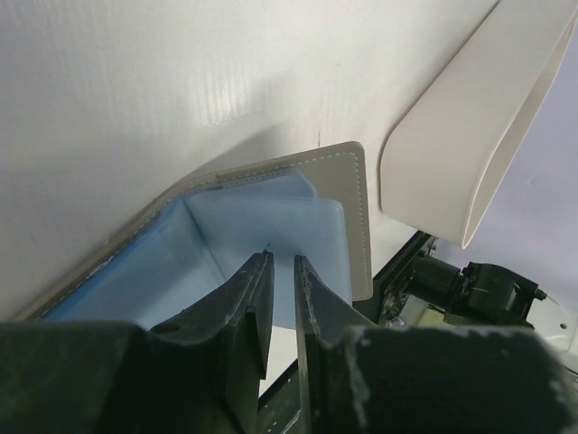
From the lens, the spot at (x=199, y=165) is about 5.8 inches away.
The distance separating the spot at (x=288, y=230) and the spot at (x=369, y=160) is roughly 6.5 inches.
The distance from the camera to the spot at (x=288, y=365) is 11.7 inches.
From the camera's viewpoint, the closer of the spot at (x=124, y=62) and the spot at (x=288, y=230) is the spot at (x=124, y=62).
Going straight from the spot at (x=288, y=365) to the spot at (x=209, y=199) covers 8.2 inches.
